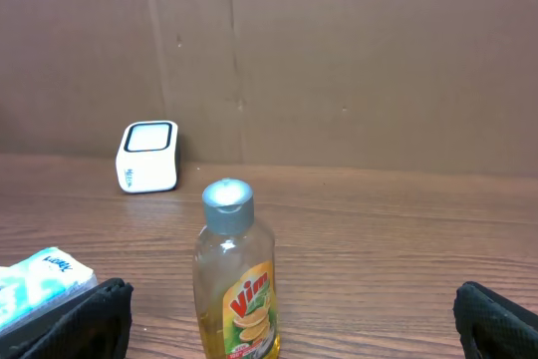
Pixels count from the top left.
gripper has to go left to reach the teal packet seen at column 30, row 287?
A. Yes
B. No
A
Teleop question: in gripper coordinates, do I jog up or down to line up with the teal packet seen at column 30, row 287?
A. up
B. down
B
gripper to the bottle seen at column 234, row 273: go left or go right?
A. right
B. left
B
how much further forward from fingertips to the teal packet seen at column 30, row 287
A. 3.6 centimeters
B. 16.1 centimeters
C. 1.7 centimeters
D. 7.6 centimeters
D
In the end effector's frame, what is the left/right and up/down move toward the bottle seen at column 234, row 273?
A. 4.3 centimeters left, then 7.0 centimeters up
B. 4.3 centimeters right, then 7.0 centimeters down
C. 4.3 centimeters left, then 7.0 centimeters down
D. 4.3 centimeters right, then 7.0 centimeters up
C
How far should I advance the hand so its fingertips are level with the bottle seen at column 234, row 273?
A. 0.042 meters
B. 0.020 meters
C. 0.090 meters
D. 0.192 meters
C
